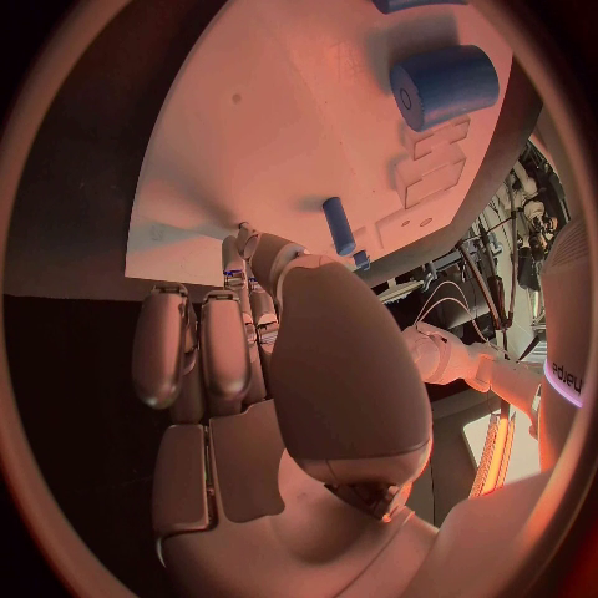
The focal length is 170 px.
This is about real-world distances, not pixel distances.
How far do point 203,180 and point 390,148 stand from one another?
0.136m

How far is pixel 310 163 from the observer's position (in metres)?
0.101

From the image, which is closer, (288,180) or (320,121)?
(320,121)

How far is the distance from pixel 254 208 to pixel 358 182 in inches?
3.56

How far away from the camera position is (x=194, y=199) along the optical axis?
0.319ft

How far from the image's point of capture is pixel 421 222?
205mm

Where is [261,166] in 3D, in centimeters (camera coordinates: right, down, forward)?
(-2.1, -6.7, 9.3)

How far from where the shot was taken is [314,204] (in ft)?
0.464

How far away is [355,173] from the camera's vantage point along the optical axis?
4.61 inches

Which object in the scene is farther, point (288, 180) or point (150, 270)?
point (150, 270)

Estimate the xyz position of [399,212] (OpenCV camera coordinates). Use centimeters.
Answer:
(13.4, -8.8, 17.8)

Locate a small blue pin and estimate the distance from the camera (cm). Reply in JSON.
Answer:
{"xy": [339, 227], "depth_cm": 12.1}

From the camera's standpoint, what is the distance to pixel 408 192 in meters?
0.117

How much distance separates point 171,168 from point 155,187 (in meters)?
0.018

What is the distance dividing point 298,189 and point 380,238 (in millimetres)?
176

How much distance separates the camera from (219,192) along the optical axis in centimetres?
10.0

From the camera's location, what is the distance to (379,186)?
13.5cm

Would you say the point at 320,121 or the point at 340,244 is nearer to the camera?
the point at 320,121
